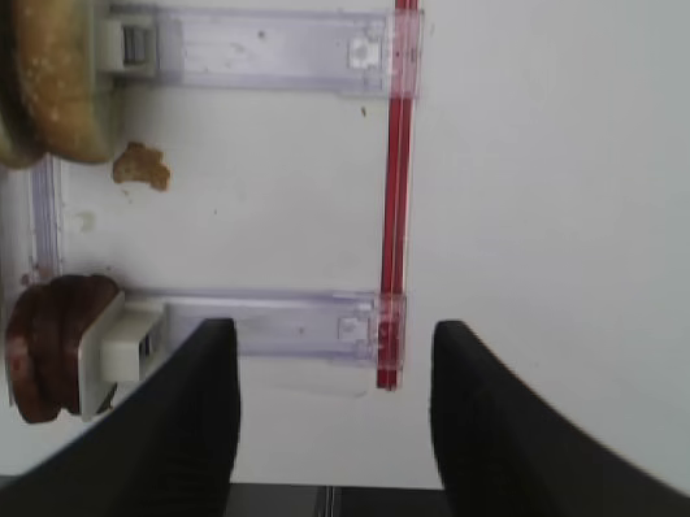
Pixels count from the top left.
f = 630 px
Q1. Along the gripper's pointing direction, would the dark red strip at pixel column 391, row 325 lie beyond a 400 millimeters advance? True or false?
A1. false

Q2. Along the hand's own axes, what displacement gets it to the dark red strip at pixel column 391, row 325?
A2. right: 28 millimeters, down: 100 millimeters, forward: 166 millimeters

